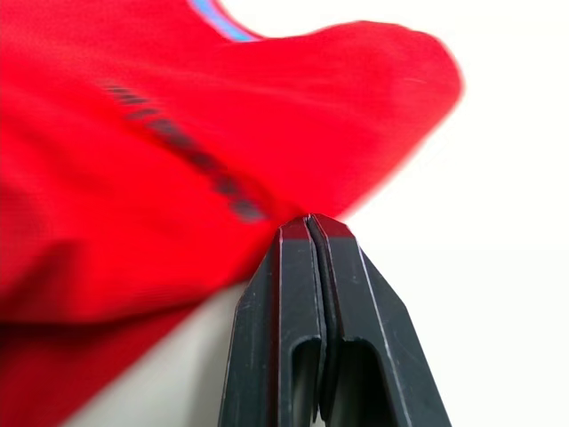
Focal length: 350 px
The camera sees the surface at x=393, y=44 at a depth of 132mm.
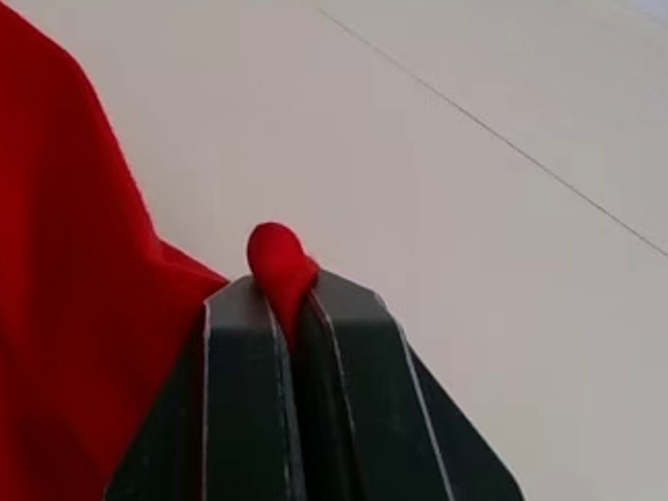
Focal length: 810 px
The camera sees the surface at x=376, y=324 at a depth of 77mm.
